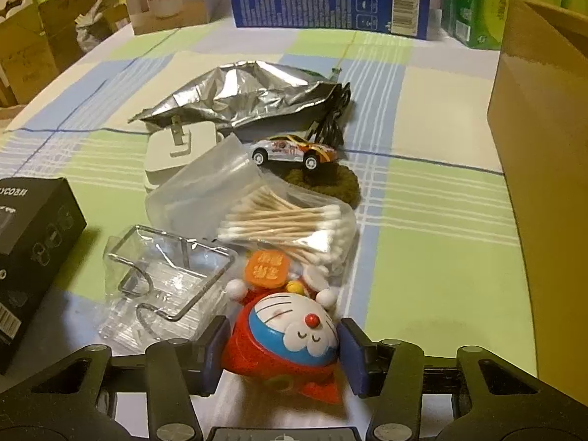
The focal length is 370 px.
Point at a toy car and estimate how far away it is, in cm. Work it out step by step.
Position in the image: (288, 148)
Edge pixels: (251, 147), (337, 155)
Size in pixels = √((337 − 251)² + (155 − 147)²) = 86 px
Physical size ≈ 6.2 cm
Depth = focal length × physical size / size in pixels = 370 × 6.2 / 86 = 26.7 cm
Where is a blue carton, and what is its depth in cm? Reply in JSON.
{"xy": [377, 2], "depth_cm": 40.6}
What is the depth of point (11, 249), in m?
0.17
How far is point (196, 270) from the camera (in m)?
0.20
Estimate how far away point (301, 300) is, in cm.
13.6
